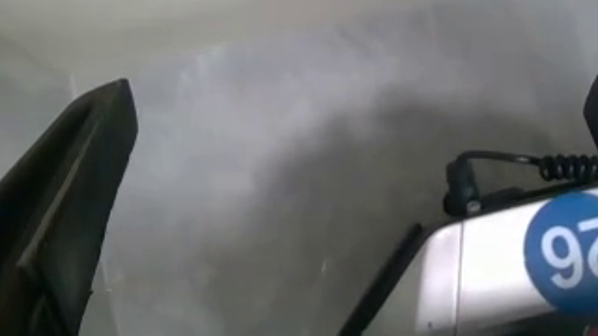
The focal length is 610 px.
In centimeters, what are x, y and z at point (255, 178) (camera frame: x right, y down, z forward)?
(-5.2, 1.1, 74.1)

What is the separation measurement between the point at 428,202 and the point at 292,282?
189 millimetres

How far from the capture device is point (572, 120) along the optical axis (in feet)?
2.45

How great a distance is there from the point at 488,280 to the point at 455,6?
39.1 centimetres

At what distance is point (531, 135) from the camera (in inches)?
29.45

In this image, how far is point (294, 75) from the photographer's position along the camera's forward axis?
747 mm

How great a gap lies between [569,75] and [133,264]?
1.908ft

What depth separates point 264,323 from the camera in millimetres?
731

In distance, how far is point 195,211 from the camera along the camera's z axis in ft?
2.42

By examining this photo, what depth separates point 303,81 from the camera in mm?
747

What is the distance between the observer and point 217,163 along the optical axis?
29.19 inches

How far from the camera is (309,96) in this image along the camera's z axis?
74.6cm

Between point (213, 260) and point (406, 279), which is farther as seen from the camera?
point (213, 260)

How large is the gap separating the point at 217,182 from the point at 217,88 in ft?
0.37

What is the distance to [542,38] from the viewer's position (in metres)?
0.75

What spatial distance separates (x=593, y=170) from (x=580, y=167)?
1.1cm

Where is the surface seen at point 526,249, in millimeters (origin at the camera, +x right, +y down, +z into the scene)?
(187, 67, 503)

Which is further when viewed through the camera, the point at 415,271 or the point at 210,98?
the point at 210,98

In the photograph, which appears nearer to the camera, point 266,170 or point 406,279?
point 406,279

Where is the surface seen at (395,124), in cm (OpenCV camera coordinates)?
(11.8, -5.5, 74.6)

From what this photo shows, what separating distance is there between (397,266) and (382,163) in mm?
244
